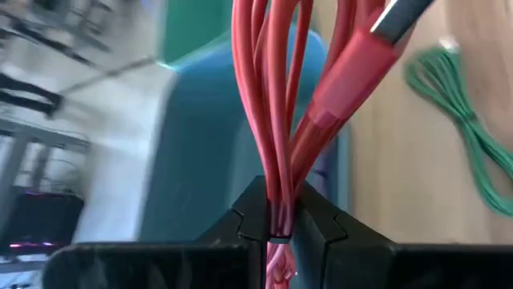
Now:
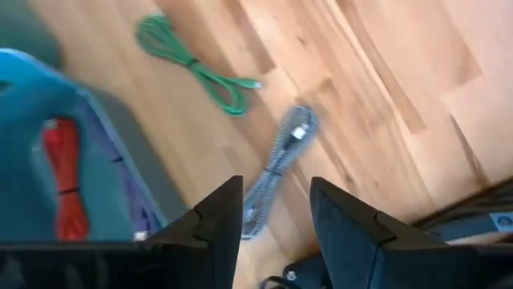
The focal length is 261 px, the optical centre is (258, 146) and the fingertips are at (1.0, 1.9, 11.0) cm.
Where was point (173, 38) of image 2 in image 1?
[459, 81]
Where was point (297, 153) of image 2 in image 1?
out of view
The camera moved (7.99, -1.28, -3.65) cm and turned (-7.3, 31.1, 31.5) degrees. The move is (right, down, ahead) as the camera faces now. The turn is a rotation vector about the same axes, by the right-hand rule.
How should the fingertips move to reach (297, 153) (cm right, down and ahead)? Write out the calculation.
In image 1: out of view, so can't triangulate
Estimated depth ≈ 28.9 cm
Right of the camera = (x - centre x) · depth / focal length = (297 - 258) · 28.9 / 261 = 4.3 cm
Down from the camera = (y - centre y) · depth / focal length = (153 - 146) · 28.9 / 261 = 0.8 cm
Offset = (right, down, depth) - fingertips = (4.3, 0.8, 28.9) - (1.0, 1.9, 11.0) = (3.3, -1.1, 17.9) cm
Would the fingertips close on that exact spot? no
